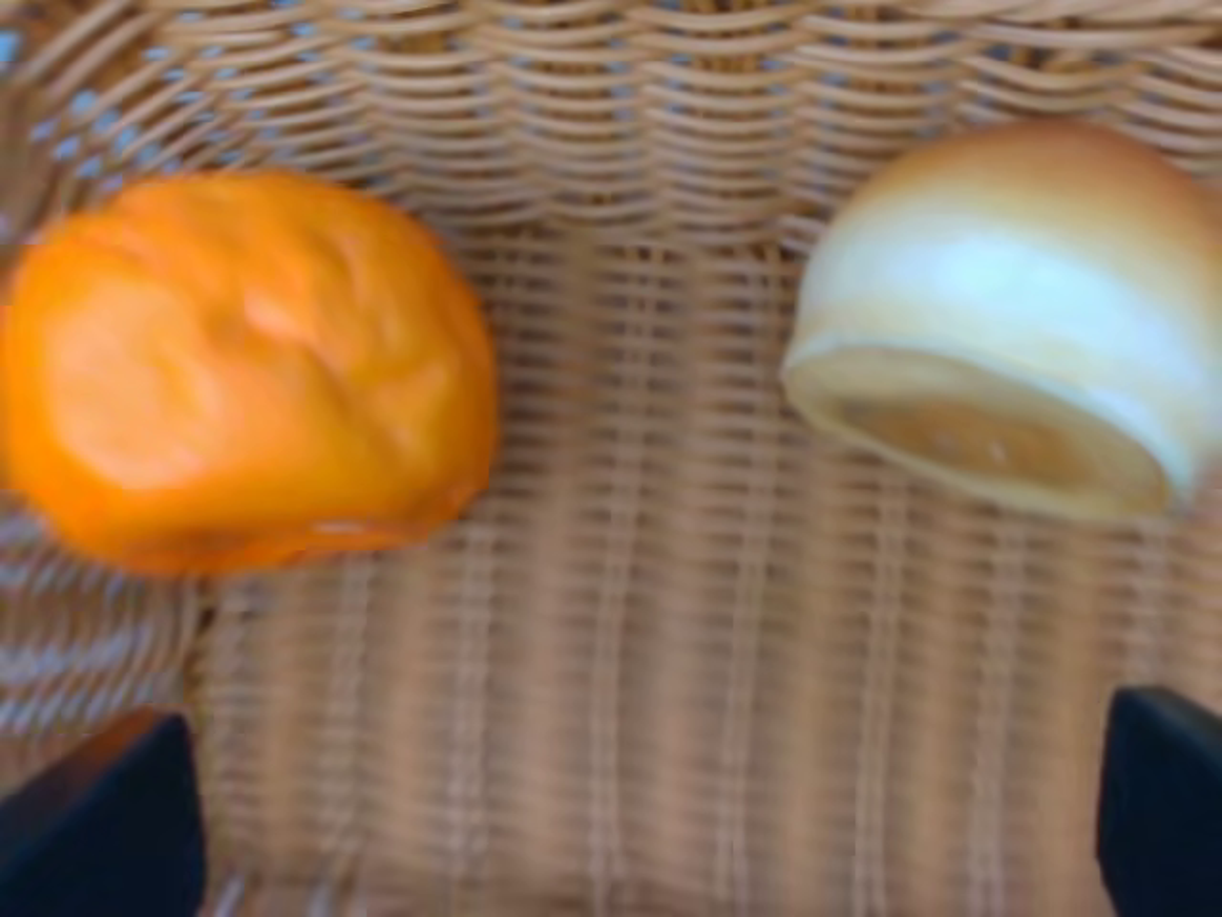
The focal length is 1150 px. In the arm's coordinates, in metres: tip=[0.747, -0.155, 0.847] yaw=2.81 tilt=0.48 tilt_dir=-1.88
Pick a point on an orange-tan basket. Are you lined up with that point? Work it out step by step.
Orange-tan basket: at (631, 633)
Spot straight below the gripper: (638, 670)
Offset right in the image ~ -0.001 m
Offset up in the image ~ 0.007 m
Image right, in the arm's axes = (cos(yaw), sin(yaw)) = (cos(2.81), sin(2.81)) = (-0.946, 0.326)
Image up, in the arm's axes = (-sin(yaw), cos(yaw)) = (-0.326, -0.946)
Move = offset right * image right + offset up * image up = -0.001 * (-0.946, 0.326) + 0.007 * (-0.326, -0.946) = (-0.001, -0.007) m
Target = tip + move = (0.747, -0.155) + (-0.001, -0.007) = (0.746, -0.162) m
Distance to move = sqrt((-0.001)**2 + (-0.007)**2) = 0.007 m
Lined up (within 0.02 m)? 0.007 < 0.02, so yes
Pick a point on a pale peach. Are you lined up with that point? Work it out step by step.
Pale peach: at (1012, 316)
Spot straight below the gripper: (638, 670)
Offset right in the image ~ 0.051 m
Offset up in the image ~ 0.055 m
Image right, in the arm's axes = (cos(yaw), sin(yaw)) = (cos(2.81), sin(2.81)) = (-0.946, 0.326)
Image up, in the arm's axes = (-sin(yaw), cos(yaw)) = (-0.326, -0.946)
Move = offset right * image right + offset up * image up = 0.051 * (-0.946, 0.326) + 0.055 * (-0.326, -0.946) = (-0.066, -0.035) m
Target = tip + move = (0.747, -0.155) + (-0.066, -0.035) = (0.681, -0.190) m
Distance to move = sqrt((-0.066)**2 + (-0.035)**2) = 0.075 m
Lined up (within 0.02 m)? 0.075 >= 0.02, so no
